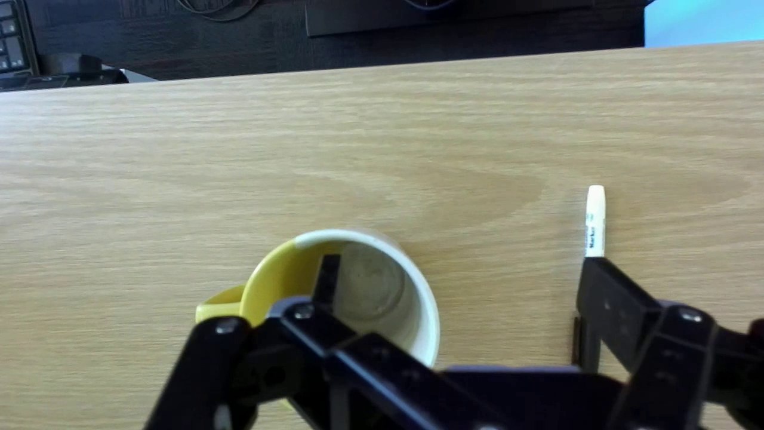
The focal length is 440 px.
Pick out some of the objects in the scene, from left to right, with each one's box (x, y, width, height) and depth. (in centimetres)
- yellow and white mug: [196, 229, 244, 137]; 31.5 cm
- white marker pen: [584, 185, 22, 72]; 28.8 cm

